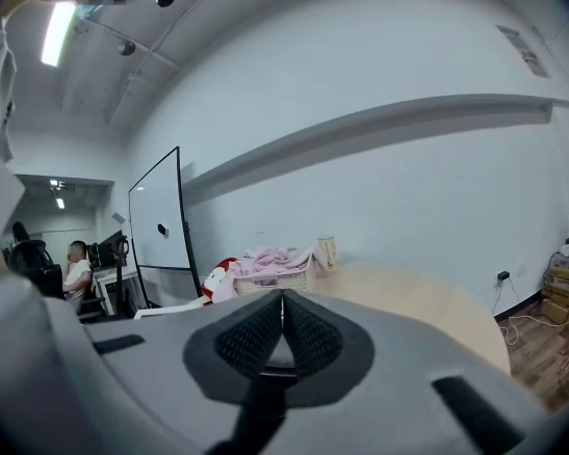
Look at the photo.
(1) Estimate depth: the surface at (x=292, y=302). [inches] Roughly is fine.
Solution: 4 in
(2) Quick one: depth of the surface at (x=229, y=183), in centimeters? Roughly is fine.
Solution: 110 cm
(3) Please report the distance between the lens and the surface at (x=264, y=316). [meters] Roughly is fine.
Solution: 0.09 m
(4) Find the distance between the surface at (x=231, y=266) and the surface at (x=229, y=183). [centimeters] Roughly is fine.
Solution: 76 cm
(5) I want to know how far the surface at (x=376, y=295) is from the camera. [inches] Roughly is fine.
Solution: 17 in
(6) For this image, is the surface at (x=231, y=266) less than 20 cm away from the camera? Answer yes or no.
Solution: no
